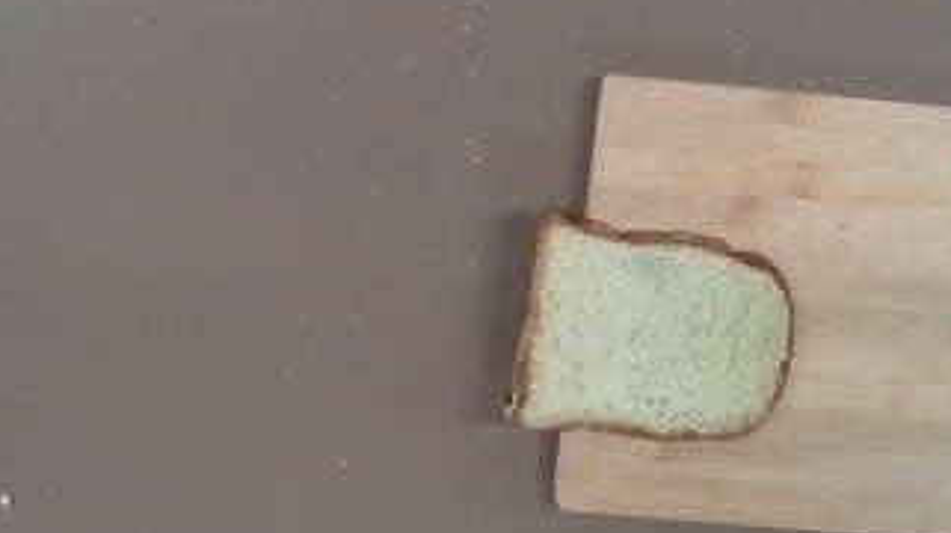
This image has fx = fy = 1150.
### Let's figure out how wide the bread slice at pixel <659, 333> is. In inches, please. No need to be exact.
5 in

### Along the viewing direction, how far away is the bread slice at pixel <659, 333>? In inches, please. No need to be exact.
23 in

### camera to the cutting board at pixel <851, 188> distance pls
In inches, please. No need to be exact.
24 in

